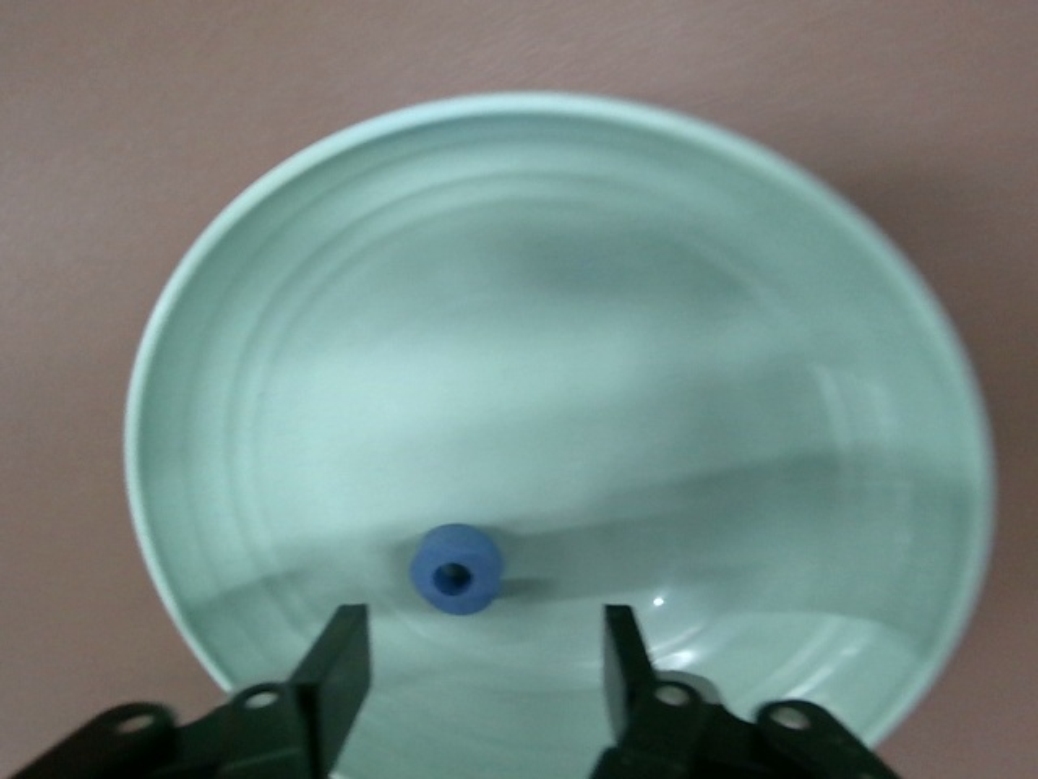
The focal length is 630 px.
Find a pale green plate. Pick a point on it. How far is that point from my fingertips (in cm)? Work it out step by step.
Where the fingertips would meet: at (484, 634), depth ≈ 16.4 cm
Pale green plate: at (581, 328), depth ≈ 14.8 cm
Ahead = object depth − fingertip depth = 14.8 − 16.4 = -1.6 cm
Right of the fingertips ≈ 2.4 cm
Down from the fingertips ≈ -7.8 cm
Straight-line distance = √(ahead² + right² + down²) = √((-1.6)² + 2.4² + (-7.8)²) = 8.3 cm
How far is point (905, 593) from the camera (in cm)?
14.5
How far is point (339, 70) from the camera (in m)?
0.137
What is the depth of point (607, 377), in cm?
15.1
